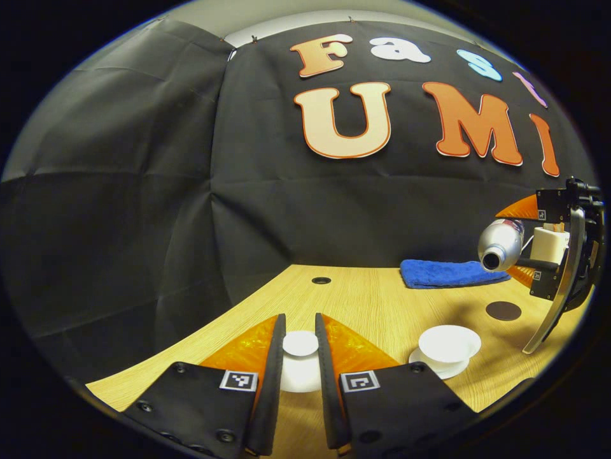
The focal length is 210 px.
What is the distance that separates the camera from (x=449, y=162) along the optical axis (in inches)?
18.95

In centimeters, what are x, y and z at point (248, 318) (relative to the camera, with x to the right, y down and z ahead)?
(-10.8, 19.4, 34.7)

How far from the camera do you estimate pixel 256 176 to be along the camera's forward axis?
0.670 meters

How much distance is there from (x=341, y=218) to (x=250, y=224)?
1.041 ft

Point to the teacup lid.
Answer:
(300,344)

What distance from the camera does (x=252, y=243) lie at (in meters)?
0.721

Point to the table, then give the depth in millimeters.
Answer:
[359, 299], 445 millimeters

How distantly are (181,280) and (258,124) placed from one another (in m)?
0.652

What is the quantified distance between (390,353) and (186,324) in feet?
1.963

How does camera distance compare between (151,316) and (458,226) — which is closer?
(151,316)

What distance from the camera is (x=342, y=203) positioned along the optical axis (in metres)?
0.644

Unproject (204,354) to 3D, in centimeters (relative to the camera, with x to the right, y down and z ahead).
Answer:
(-14.5, 20.7, 21.8)

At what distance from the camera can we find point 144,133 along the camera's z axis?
366mm

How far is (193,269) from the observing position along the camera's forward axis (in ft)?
1.901

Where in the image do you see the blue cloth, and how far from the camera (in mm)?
(449, 273), 477 mm

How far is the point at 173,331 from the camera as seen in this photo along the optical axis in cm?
45.1

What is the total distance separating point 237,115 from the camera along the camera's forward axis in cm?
62.3

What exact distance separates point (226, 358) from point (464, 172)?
71.8cm

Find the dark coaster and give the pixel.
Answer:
[503, 311]

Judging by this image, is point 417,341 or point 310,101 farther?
point 310,101

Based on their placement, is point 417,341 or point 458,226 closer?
point 417,341
